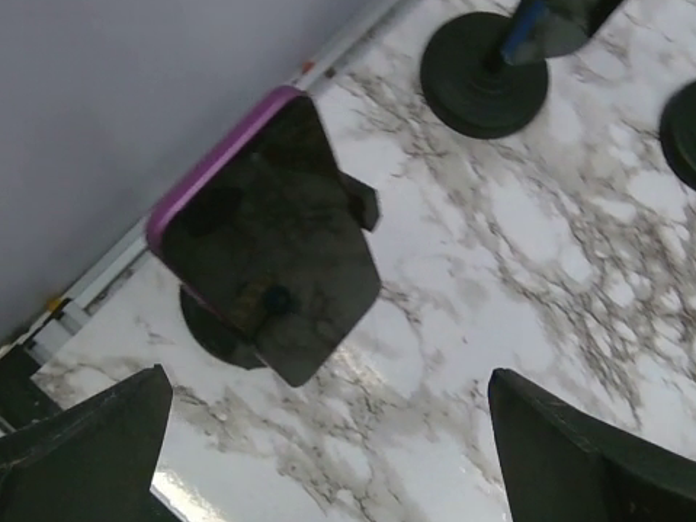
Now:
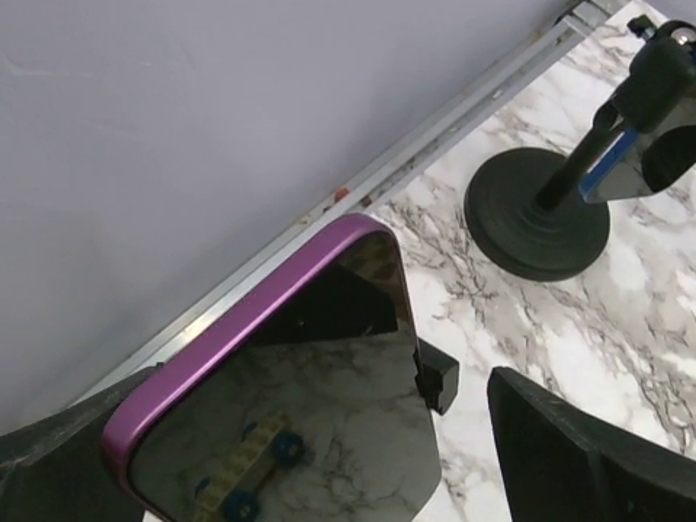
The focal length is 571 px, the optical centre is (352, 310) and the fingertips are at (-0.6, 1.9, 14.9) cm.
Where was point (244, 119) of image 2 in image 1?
[208, 4]
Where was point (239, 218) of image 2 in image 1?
[215, 97]
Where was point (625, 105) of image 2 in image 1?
out of view
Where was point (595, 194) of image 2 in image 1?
[514, 56]
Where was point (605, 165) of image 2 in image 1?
[522, 30]
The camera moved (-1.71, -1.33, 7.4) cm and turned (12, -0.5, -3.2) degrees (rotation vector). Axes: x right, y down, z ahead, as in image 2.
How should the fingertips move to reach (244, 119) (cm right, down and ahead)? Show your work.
Same point in image 1: (208, 4)
Lens distortion: small, but there's too little parallax to triangulate reliably
Depth by eye ≈ 30.2 cm
Right of the camera = (x − centre x) × depth ÷ focal length = (244 − 352) × 30.2 ÷ 571 = -5.7 cm
Down from the camera = (y − centre y) × depth ÷ focal length = (119 − 310) × 30.2 ÷ 571 = -10.1 cm
Offset = (right, down, depth) − fingertips = (-5.7, -10.1, 30.2) − (-0.6, 1.9, 14.9) = (-5.1, -12.0, 15.3) cm
Is that point where the fingertips would close? no
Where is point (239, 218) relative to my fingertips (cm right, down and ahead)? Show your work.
Same point in image 1: (215, 97)
Lens distortion: small
Without the rotation = (215, 97) rotated by (-12, 0.5, 3.2) degrees = (236, 219)
Shift in x = 236 − 239 = -3 px, too small to triangulate
Depth by eye ≈ 37.2 cm
Right of the camera = (x − centre x) × depth ÷ focal length = (239 − 352) × 37.2 ÷ 571 = -7.4 cm
Down from the camera = (y − centre y) × depth ÷ focal length = (218 − 310) × 37.2 ÷ 571 = -6.0 cm
Offset = (right, down, depth) − fingertips = (-7.4, -6.0, 37.2) − (-0.6, 1.9, 14.9) = (-6.8, -7.9, 22.3) cm
Is that point where the fingertips would close? no
